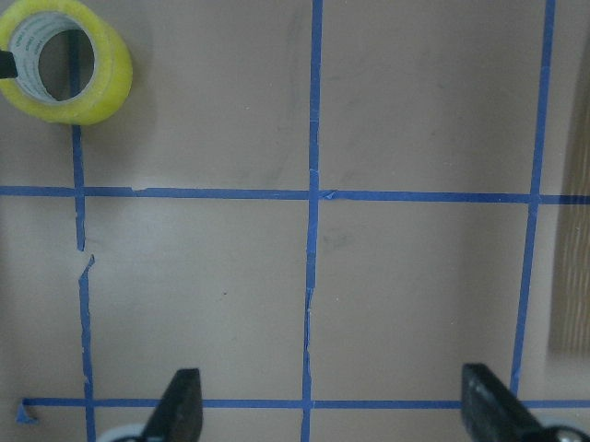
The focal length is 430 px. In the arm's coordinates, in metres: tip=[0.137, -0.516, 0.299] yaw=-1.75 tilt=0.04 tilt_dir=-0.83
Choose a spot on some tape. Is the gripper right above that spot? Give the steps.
Tape: pixel (31, 22)
Going straight down, the gripper lands at: (302, 252)
Gap right in the picture ≈ -0.243 m
Gap up in the picture ≈ 0.227 m
Picture right, in the arm's axes = (cos(yaw), sin(yaw)) = (cos(-1.75), sin(-1.75)) = (-0.178, -0.984)
Picture up, in the arm's axes = (-sin(yaw), cos(yaw)) = (0.984, -0.178)
Move = gap right × picture right + gap up × picture up = -0.243 × (-0.178, -0.984) + 0.227 × (0.984, -0.178) = (0.267, 0.199) m
New position = tip + move = (0.137, -0.516) + (0.267, 0.199) = (0.404, -0.317) m
Length of the move = √(0.267² + 0.199²) = 0.333 m
Lined up (within 0.02 m)? 0.333 ≥ 0.02, so no
